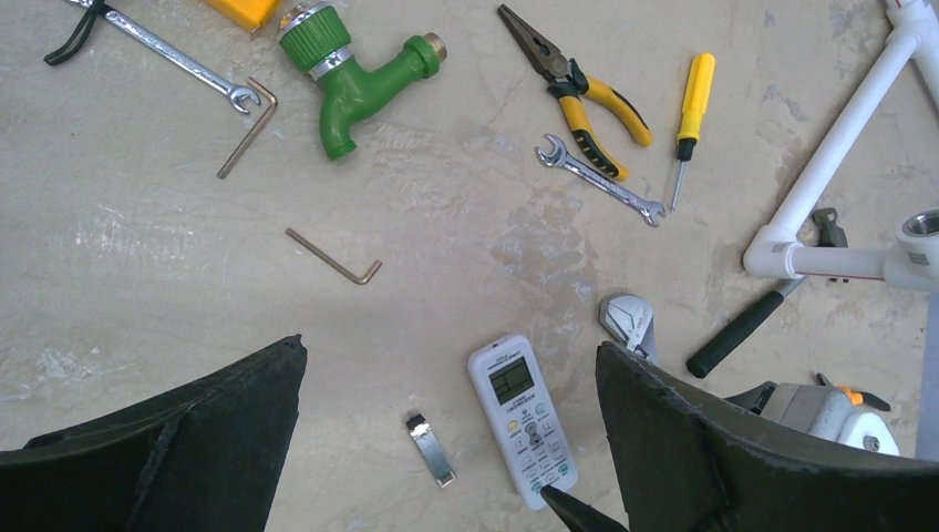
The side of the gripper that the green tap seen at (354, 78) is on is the left.
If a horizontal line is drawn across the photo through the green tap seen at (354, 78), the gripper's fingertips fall below it.
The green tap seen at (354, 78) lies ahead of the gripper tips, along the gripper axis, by 19.9 cm.
